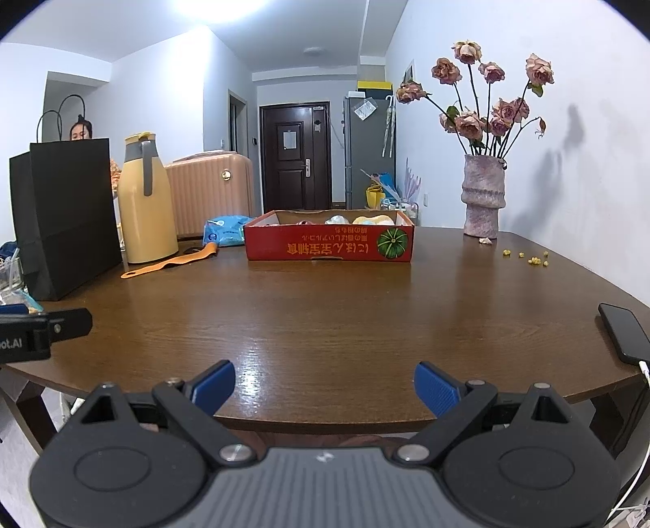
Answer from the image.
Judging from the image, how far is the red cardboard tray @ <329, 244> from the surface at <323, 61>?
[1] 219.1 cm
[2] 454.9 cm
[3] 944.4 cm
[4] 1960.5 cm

[2]

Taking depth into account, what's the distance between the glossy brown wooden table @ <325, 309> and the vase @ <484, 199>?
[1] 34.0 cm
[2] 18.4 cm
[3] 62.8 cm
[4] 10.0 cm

[3]

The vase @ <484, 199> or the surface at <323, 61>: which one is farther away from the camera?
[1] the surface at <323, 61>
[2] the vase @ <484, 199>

[1]

